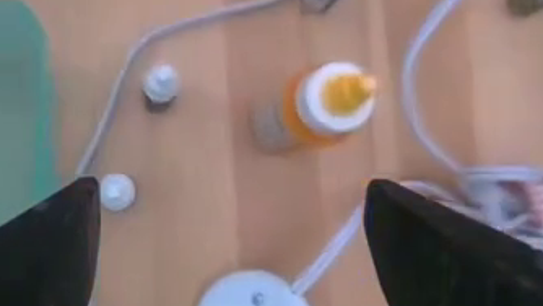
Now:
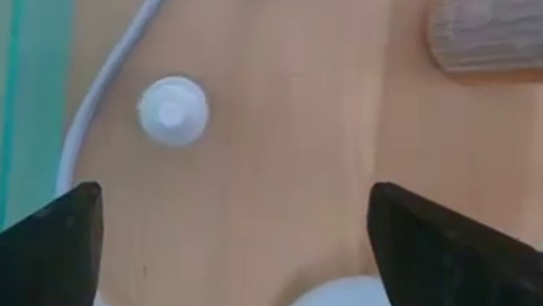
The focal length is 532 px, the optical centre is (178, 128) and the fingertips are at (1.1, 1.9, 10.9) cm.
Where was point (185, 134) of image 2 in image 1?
[124, 203]
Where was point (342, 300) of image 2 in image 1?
[233, 285]
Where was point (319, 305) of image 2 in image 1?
[221, 290]
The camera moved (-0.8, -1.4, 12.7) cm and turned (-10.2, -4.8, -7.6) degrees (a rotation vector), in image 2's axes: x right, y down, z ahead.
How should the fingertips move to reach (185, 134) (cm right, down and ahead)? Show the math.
Match in image 1: (124, 203)
Lens distortion: small
With the camera's turn undone = (124, 203) rotated by (10.2, 4.8, 7.6) degrees = (166, 103)
Shift in y = 103 - 134 = -31 px
Pixels from centre = 103 - 128 = -25 px
Depth = (focal length * move down - pixels from centre * move ahead) / shift = (532 * (-1.4) - (-25) * 12.7) / (-31) = (-744.8 - (-317.5)) / (-31) = -427.3 / (-31) = 13.8 cm
Right of the camera = (x - centre x) * depth / focal length = (185 - 178) * 13.8 / 532 = 0.2 cm
Down from the camera = (y - centre y) * depth / focal length = (134 - 128) * 13.8 / 532 = 0.2 cm
Offset = (right, down, depth) - fingertips = (0.2, 0.2, 13.8) - (1.1, 1.9, 10.9) = (-0.9, -1.7, 2.9) cm
Between the fingers? no
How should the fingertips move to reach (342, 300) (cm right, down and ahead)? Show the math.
Match in image 1: (233, 285)
Lens distortion: small
With the camera's turn undone = (233, 285) rotated by (10.2, 4.8, 7.6) degrees = (261, 196)
Shift in y = 196 - 300 = -104 px
Pixels from centre = 196 - 128 = 68 px
Depth = (focal length * move down - pixels from centre * move ahead) / shift = (532 * (-1.4) - 68 * 12.7) / (-104) = (-744.8 - 863.6) / (-104) = -1608.4 / (-104) = 15.5 cm
Right of the camera = (x - centre x) * depth / focal length = (342 - 178) * 15.5 / 532 = 4.8 cm
Down from the camera = (y - centre y) * depth / focal length = (300 - 128) * 15.5 / 532 = 5.0 cm
Offset = (right, down, depth) - fingertips = (4.8, 5.0, 15.5) - (1.1, 1.9, 10.9) = (3.7, 3.1, 4.6) cm
Between the fingers? no
